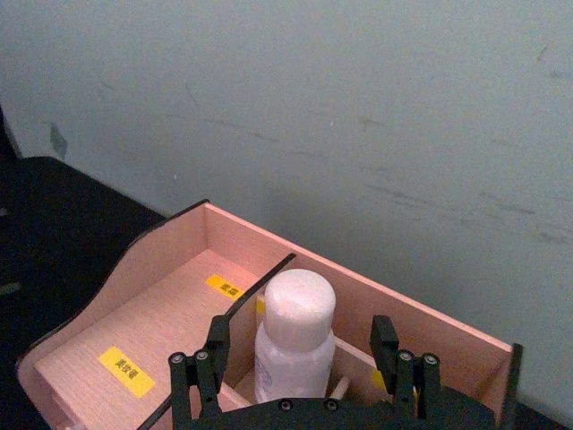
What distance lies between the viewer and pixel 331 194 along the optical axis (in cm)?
36.5

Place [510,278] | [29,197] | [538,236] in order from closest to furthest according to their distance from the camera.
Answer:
[538,236], [510,278], [29,197]

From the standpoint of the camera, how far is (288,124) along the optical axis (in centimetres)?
35.7

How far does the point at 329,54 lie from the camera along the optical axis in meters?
0.300

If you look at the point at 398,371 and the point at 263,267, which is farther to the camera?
the point at 263,267

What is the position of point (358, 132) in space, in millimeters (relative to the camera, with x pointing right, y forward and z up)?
(67, 317, 75)

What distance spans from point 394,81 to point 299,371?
227 millimetres

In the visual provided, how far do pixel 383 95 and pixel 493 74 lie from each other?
79 mm

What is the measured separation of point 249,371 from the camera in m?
0.296

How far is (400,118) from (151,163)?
1.248ft

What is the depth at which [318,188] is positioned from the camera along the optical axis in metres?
0.371

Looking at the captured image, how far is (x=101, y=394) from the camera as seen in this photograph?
0.234 metres

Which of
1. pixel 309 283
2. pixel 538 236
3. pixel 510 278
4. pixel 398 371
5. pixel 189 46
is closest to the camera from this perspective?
pixel 398 371

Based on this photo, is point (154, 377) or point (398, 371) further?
point (154, 377)

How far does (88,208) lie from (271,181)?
35.1cm

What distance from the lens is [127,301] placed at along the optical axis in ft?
0.990

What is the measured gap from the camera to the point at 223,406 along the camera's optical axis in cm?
22.3

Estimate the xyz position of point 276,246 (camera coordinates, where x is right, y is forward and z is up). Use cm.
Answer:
(-0.7, 30.2, -2.7)

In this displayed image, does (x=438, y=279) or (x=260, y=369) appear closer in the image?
(x=260, y=369)

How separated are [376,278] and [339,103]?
186mm

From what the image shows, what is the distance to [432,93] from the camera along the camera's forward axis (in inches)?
10.53

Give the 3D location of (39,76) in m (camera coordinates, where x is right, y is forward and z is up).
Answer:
(-0.426, 0.609, 0.242)

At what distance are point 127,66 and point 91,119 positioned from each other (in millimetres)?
161
